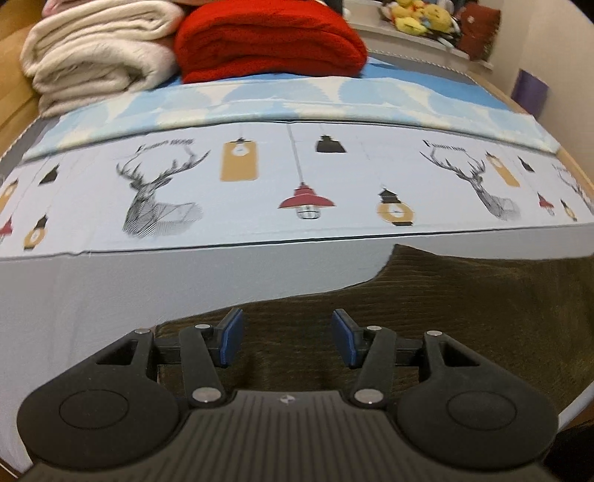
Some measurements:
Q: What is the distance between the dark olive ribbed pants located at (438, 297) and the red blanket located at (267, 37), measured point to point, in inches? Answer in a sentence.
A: The 3D distance between the dark olive ribbed pants located at (438, 297) and the red blanket located at (267, 37) comes to 28.9 inches.
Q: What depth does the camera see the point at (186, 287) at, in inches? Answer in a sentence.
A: The photo places the point at (186, 287) at a depth of 11.9 inches.
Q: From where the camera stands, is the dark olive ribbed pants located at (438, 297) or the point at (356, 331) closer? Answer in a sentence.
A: Of the dark olive ribbed pants located at (438, 297) and the point at (356, 331), the shallower in depth is the point at (356, 331).
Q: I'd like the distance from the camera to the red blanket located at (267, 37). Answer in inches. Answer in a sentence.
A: From the viewpoint of this photo, the red blanket located at (267, 37) is 23.2 inches away.
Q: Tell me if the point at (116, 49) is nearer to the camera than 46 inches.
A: yes
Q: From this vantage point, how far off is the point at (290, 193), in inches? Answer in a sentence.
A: Along the camera's viewing axis, the point at (290, 193) is 15.9 inches out.
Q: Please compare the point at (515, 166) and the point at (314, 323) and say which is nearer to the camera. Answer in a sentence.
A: The point at (515, 166) and the point at (314, 323) differ in depth, and the closer of them is the point at (314, 323).
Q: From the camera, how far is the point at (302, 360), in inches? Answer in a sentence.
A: Seen from the camera, the point at (302, 360) lies at a depth of 9.1 inches.
